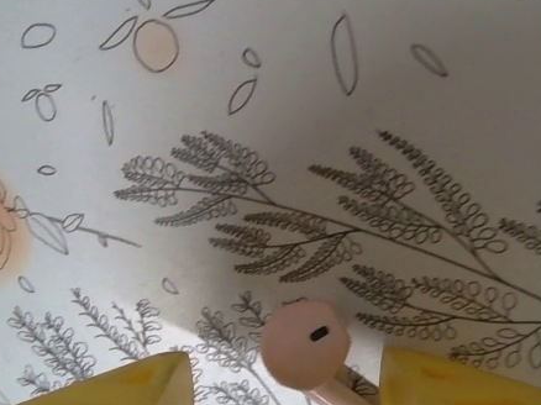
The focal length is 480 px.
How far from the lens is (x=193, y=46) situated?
0.09 metres

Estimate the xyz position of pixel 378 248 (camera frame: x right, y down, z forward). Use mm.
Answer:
(20, 8, 88)

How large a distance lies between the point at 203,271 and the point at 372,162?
1.62 inches

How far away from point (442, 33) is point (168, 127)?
5.2 cm

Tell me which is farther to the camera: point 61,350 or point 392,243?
point 61,350

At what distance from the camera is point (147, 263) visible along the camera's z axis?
0.10 metres

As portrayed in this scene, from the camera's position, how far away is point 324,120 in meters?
0.08

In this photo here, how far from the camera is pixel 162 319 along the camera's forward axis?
106 mm

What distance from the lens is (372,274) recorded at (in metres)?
0.09

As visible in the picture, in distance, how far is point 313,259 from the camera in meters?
0.09

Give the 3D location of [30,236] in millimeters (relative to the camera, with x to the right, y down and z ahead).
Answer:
(-54, 8, 110)

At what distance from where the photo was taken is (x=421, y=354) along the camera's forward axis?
0.09m

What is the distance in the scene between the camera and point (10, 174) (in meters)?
0.11

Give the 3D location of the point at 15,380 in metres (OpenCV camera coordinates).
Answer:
(-0.065, 0.045, 0.125)

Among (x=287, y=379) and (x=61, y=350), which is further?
(x=61, y=350)

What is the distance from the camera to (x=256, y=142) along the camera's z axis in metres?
0.09

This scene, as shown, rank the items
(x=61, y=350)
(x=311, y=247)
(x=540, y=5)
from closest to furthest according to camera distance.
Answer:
(x=540, y=5)
(x=311, y=247)
(x=61, y=350)

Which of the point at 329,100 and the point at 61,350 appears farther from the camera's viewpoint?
the point at 61,350

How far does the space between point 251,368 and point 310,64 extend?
0.06 meters

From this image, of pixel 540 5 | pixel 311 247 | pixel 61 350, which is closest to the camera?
pixel 540 5

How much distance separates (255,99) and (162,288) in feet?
0.15

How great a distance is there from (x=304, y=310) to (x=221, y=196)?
0.088 feet
